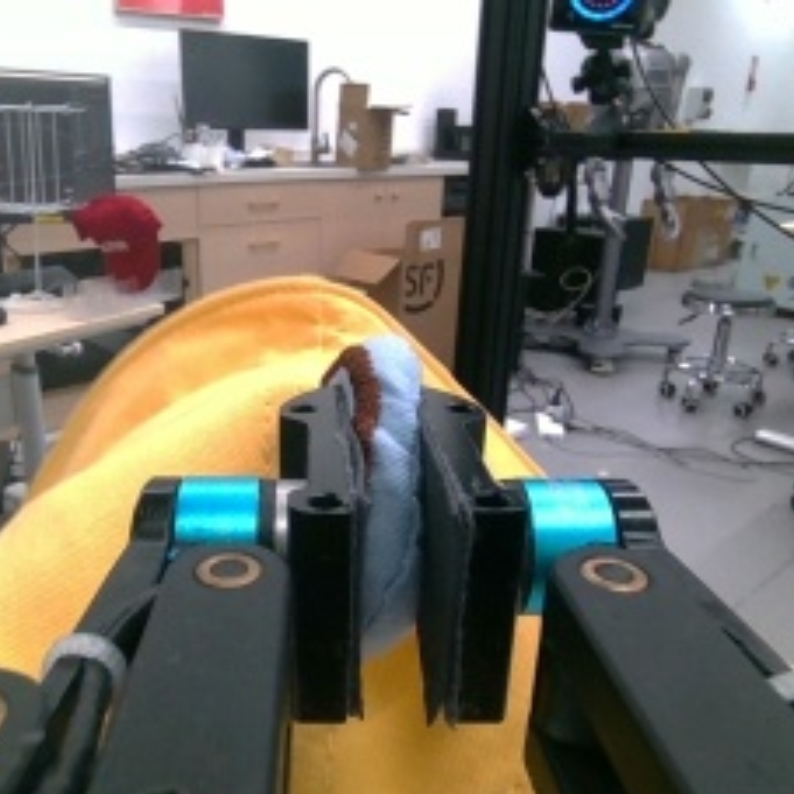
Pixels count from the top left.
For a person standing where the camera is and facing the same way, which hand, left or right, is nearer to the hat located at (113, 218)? Left
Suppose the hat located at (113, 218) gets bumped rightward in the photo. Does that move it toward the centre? Yes
